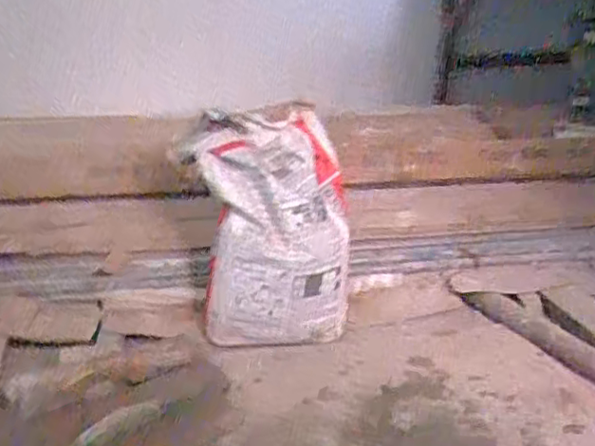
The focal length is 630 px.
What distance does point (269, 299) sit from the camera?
996mm

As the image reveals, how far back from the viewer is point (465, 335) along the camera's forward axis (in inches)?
43.68

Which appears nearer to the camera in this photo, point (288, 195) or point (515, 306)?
point (288, 195)

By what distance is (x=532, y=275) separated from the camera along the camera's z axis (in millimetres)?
1224

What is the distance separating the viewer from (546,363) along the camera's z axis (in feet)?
3.387

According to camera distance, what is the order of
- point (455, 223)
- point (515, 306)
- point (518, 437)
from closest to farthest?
point (518, 437) → point (515, 306) → point (455, 223)

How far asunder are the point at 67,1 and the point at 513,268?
97.8 cm

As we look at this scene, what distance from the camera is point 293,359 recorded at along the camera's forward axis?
3.464 ft

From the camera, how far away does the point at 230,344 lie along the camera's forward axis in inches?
41.03

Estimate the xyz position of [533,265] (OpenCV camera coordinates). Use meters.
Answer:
(0.454, 0.081, 1.241)

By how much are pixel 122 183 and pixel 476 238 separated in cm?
71.3

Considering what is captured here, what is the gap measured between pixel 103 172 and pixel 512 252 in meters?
0.828

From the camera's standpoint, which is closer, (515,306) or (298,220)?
(298,220)

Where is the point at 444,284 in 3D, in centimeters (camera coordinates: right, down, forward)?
(27.4, 11.4, 119.6)

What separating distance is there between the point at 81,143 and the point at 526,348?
2.991 feet

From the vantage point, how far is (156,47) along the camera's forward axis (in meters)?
1.191

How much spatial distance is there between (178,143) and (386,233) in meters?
0.484

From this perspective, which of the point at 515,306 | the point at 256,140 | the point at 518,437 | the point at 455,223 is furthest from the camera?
the point at 455,223

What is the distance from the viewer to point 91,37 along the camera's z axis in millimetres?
1240

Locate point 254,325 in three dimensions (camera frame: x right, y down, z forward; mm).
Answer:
(-69, 166, 1020)

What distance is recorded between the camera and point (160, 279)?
3.639ft

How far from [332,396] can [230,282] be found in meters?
0.237

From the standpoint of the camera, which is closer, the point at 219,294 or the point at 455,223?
the point at 219,294
